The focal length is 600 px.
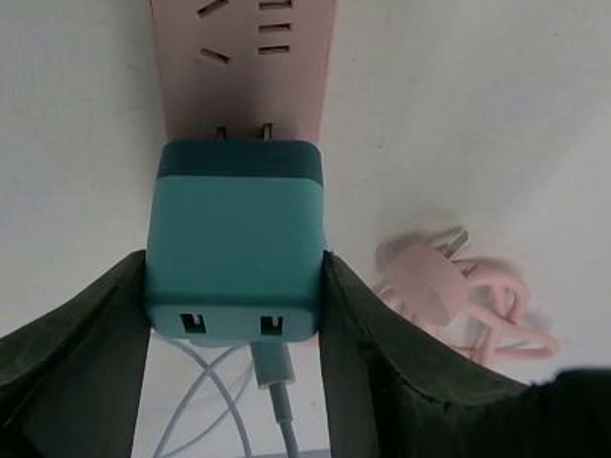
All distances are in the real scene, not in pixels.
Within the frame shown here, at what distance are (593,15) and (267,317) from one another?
142mm

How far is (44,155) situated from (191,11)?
0.094m

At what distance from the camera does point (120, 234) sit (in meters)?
0.237

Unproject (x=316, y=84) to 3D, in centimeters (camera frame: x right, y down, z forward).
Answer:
(0.3, -3.7, 15.1)

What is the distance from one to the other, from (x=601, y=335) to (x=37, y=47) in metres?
0.412

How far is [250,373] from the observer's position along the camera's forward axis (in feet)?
1.259

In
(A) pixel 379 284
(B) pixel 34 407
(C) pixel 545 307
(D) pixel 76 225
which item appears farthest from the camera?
(C) pixel 545 307

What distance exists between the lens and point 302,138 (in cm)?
16.6

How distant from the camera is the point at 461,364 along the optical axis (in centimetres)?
8.2

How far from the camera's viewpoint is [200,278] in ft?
0.420

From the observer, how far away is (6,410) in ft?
0.203

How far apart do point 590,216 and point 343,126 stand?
15.0 cm

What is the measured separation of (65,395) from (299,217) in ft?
0.222

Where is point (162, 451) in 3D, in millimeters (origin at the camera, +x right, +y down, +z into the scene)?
(-117, 180, 488)

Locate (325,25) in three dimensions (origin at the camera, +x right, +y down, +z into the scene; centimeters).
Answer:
(0.5, -4.8, 13.7)

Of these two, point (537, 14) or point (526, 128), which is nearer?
point (537, 14)

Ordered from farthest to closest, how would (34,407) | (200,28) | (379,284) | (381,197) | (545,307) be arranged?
(545,307) → (379,284) → (381,197) → (200,28) → (34,407)

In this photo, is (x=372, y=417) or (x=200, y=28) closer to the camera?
(x=372, y=417)

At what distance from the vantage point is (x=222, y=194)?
137mm

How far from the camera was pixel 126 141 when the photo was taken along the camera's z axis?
0.641 feet

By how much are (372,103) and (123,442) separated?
0.441 feet

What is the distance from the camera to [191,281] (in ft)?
0.419

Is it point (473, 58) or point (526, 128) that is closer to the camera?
point (473, 58)
